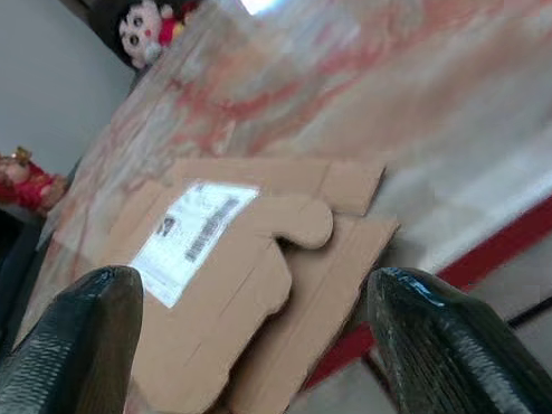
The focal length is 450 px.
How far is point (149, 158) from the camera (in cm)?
54.9
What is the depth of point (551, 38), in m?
0.175
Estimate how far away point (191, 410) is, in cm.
20.7
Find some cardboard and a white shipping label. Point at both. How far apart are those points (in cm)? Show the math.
Cardboard: at (191, 344), depth ≈ 23.8 cm
White shipping label: at (184, 238), depth ≈ 30.9 cm
Offset in the image plane ≈ 5.8 cm
Depth offset = 30.9 − 23.8 = 7.1 cm
Distance = √(offset in the image plane² + depth offset²) = √(5.8² + 7.1²) = 9.2 cm
